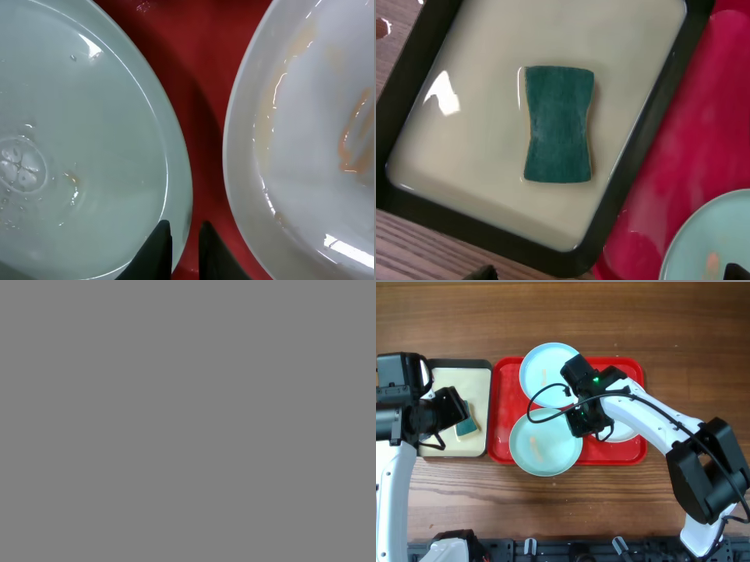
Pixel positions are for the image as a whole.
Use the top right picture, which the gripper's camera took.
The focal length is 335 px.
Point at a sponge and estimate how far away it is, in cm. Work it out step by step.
Position in the image: (557, 123)
Edges: (558, 182), (560, 67)
Size in pixels = sqrt((560 - 558)**2 + (182 - 67)**2) = 115 px
Real size ~ 8.7 cm
Distance from the camera = focal length * real size / size in pixels = 335 * 8.7 / 115 = 25.3 cm
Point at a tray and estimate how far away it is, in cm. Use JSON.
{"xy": [695, 133], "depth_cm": 30.8}
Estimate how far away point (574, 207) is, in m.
0.290
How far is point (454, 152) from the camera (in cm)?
26.8
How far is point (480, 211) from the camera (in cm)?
27.5
